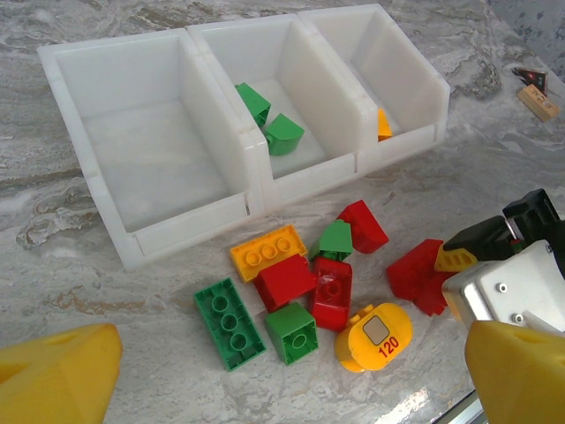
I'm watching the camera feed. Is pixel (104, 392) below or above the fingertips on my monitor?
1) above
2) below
2
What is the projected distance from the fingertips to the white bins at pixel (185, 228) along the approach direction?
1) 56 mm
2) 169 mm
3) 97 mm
2
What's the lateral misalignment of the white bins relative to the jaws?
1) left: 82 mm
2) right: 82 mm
1
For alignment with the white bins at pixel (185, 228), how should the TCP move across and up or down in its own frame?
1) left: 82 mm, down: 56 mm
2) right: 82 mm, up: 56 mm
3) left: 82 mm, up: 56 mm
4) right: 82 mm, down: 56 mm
1
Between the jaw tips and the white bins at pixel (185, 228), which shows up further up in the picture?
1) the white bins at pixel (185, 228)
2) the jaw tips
1
